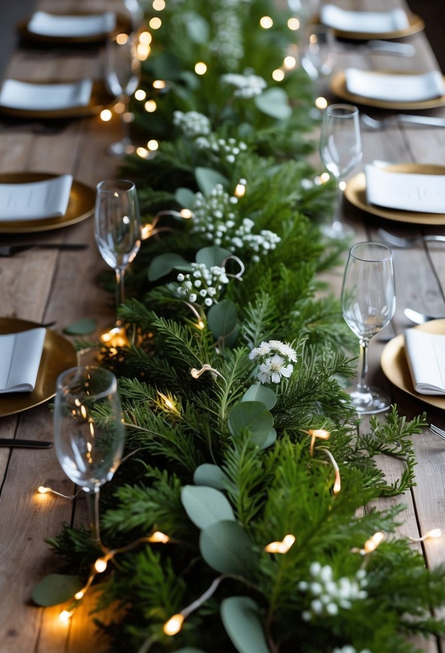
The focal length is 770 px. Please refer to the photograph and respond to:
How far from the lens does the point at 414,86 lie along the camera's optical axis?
2209 mm

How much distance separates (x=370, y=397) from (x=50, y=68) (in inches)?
69.7

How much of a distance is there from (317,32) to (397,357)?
46.2 inches

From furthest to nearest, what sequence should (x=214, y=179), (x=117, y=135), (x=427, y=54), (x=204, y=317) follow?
(x=427, y=54) > (x=117, y=135) > (x=214, y=179) > (x=204, y=317)

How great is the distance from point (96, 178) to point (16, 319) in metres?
0.64

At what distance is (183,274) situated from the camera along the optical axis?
1280 mm

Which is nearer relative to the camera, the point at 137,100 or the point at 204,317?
the point at 204,317

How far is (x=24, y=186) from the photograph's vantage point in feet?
5.65

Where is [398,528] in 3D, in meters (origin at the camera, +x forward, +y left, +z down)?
(0.92, -0.21, 0.24)

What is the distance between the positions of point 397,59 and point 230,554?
2.09m

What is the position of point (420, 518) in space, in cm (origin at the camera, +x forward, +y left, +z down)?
(94, -24, 23)

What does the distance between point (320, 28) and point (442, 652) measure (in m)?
1.69

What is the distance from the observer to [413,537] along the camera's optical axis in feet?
3.00

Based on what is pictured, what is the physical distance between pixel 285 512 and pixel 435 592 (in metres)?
0.16

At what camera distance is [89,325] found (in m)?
1.32

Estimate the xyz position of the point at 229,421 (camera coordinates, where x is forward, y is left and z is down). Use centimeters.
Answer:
(92, -1, 11)

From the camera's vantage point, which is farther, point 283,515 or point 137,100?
point 137,100

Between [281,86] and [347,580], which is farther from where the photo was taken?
[281,86]

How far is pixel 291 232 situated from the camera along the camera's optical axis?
138 cm

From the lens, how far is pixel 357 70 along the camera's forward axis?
2.31m

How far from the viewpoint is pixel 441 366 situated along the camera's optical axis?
1.17 metres

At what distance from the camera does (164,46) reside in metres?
2.51

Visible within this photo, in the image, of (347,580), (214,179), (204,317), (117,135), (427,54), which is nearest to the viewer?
(347,580)
